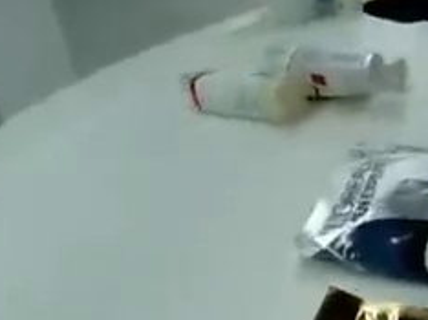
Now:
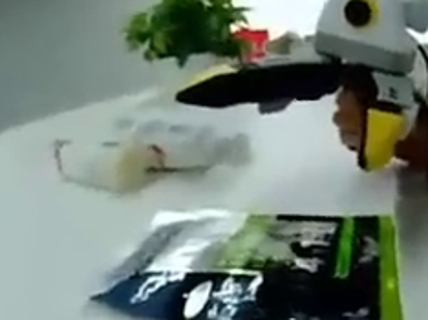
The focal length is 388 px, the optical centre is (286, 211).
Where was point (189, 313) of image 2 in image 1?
out of view
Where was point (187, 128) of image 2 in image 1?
[347, 55]
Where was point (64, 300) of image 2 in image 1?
[274, 262]
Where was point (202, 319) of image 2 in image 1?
out of view
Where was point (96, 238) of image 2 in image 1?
[278, 183]
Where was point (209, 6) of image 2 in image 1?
out of view
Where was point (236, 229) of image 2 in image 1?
out of view
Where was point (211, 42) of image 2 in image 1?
out of view
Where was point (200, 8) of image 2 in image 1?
out of view
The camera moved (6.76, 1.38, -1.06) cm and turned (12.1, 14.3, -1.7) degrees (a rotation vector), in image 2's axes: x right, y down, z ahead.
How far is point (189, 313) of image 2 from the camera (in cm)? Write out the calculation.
In image 1: out of view, so can't triangulate
Depth by eye ≈ 17.0 cm
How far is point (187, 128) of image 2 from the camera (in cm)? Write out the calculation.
In image 1: (347, 55)
Lens distortion: too large to triangulate
Depth by eye ≈ 32.5 cm
